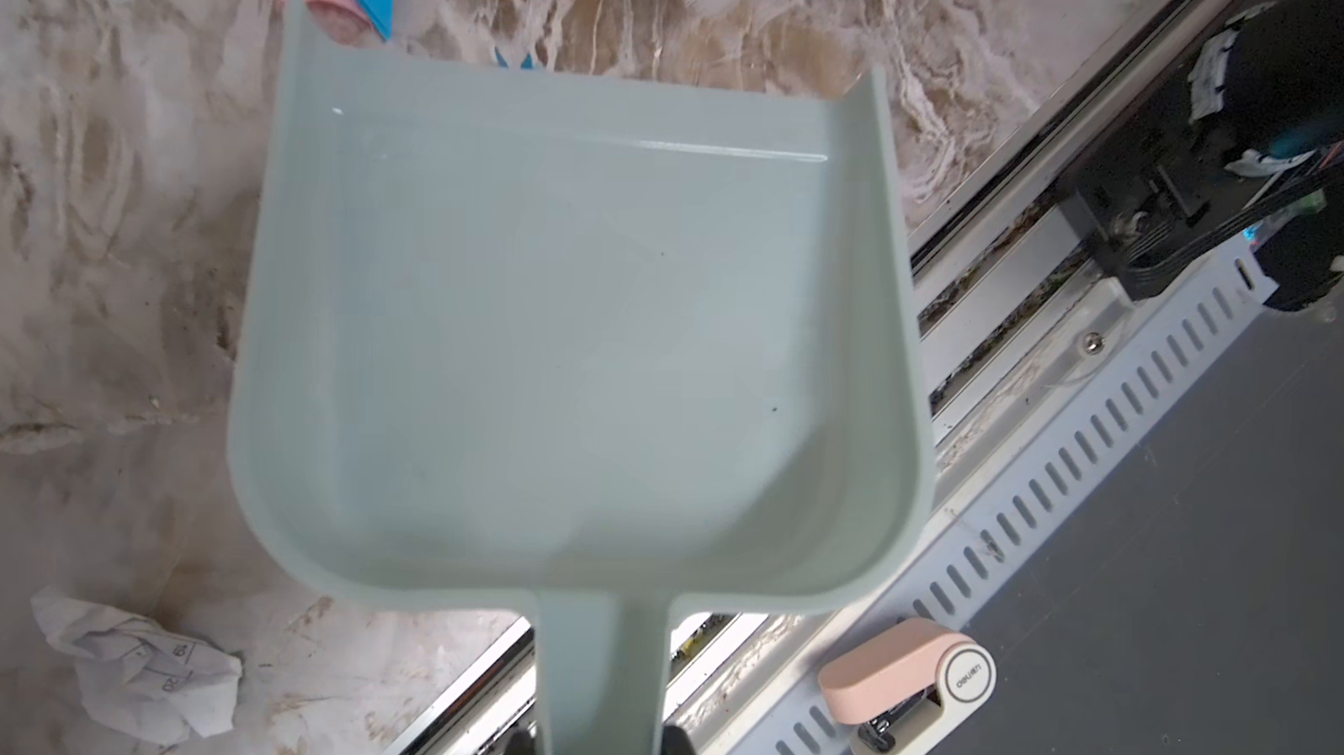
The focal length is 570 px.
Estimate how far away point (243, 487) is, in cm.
8.8
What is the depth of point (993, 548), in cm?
26.4
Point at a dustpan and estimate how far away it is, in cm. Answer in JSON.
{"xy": [581, 408], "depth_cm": 12.1}
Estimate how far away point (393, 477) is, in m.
0.11
